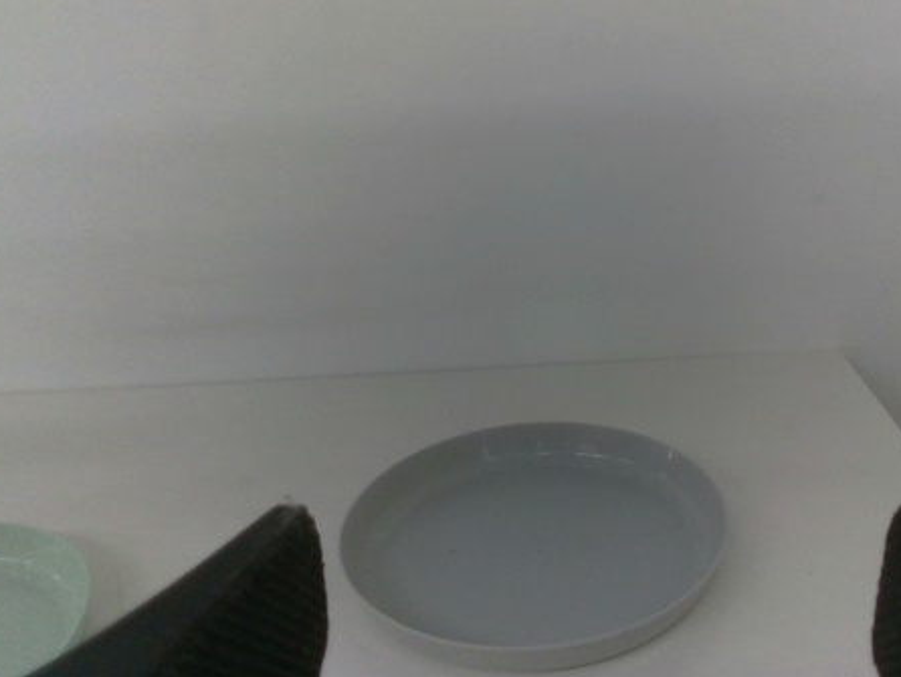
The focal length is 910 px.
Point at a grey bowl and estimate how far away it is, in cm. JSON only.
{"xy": [538, 542], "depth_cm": 45.7}
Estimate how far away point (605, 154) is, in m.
0.614
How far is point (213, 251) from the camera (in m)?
0.634
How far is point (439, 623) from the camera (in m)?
0.404
